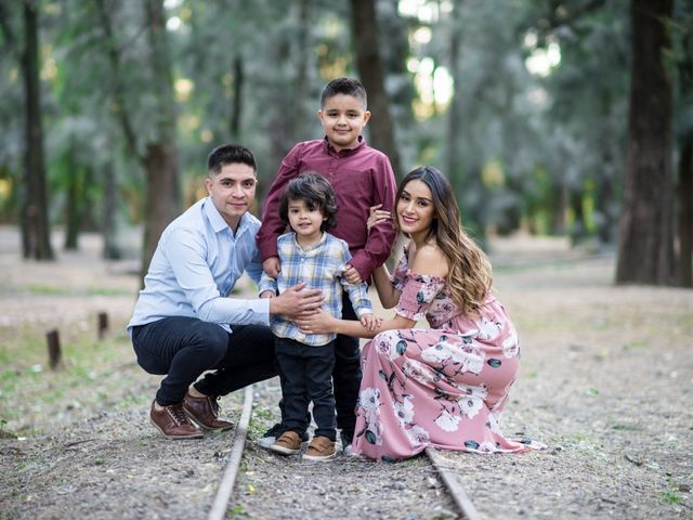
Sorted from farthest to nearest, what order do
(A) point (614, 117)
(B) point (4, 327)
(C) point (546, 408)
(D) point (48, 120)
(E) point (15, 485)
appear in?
(D) point (48, 120)
(A) point (614, 117)
(B) point (4, 327)
(C) point (546, 408)
(E) point (15, 485)

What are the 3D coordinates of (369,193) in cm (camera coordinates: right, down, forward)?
(15, -43, 566)

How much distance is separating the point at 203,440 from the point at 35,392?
443 cm

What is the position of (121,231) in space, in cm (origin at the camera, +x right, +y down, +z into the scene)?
(-865, -111, 3350)

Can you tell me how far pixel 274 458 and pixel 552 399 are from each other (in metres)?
4.20

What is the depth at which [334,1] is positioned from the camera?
23953 mm

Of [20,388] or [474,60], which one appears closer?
[20,388]

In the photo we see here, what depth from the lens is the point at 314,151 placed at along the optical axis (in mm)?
5734

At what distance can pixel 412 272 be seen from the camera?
18.1ft

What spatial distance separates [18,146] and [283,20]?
1083 centimetres

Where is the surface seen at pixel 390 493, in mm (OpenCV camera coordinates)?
(244, 1300, 4844)

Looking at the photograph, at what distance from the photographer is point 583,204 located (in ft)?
138

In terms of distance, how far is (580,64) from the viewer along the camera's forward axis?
2088 cm

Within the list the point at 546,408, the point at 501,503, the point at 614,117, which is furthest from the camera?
the point at 614,117

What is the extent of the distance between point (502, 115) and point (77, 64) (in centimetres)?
2156

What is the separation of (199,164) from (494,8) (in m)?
11.8

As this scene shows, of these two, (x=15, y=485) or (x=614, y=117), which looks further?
(x=614, y=117)

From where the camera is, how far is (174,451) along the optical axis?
548 cm

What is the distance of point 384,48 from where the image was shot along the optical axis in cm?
2506

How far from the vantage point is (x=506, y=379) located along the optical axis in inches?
221

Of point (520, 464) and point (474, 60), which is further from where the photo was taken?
point (474, 60)

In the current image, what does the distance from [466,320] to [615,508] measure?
150cm

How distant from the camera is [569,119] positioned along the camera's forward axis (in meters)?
23.1
